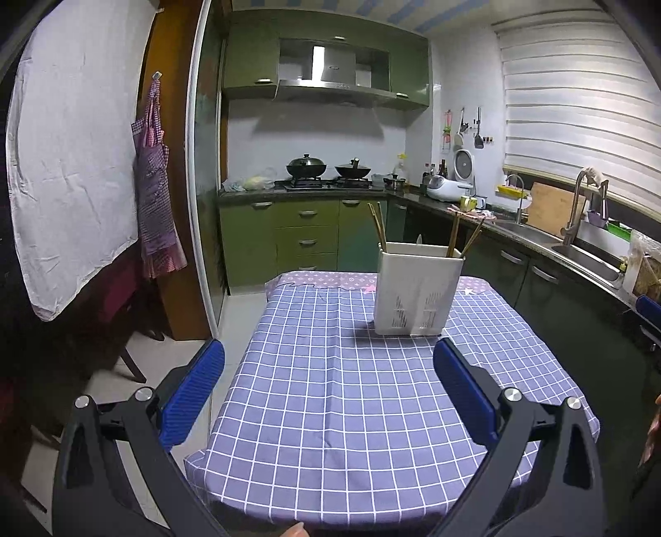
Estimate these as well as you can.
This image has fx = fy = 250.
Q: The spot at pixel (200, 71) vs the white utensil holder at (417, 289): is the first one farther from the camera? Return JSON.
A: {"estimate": true}
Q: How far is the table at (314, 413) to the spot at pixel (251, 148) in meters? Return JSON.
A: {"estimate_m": 2.2}
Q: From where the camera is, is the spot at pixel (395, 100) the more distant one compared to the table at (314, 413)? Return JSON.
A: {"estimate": true}
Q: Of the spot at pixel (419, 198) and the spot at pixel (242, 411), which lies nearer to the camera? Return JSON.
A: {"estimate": "spot at pixel (242, 411)"}
